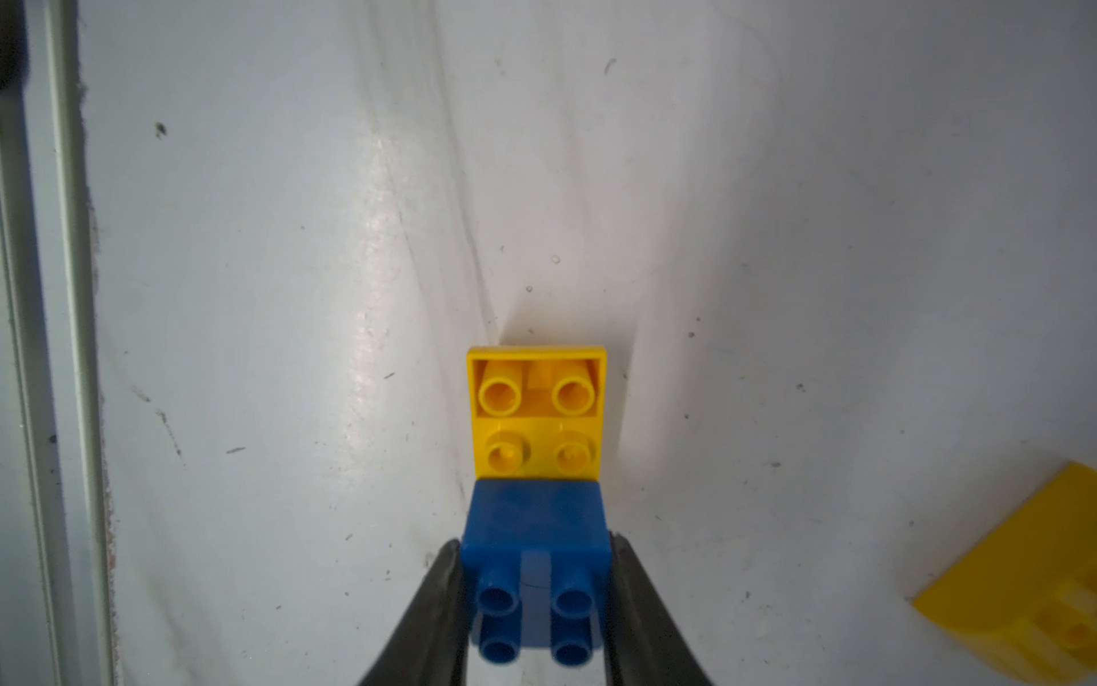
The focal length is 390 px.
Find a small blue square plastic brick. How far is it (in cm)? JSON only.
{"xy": [535, 544], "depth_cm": 7.6}
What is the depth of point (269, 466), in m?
0.12
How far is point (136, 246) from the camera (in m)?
0.10
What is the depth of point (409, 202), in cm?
10.2
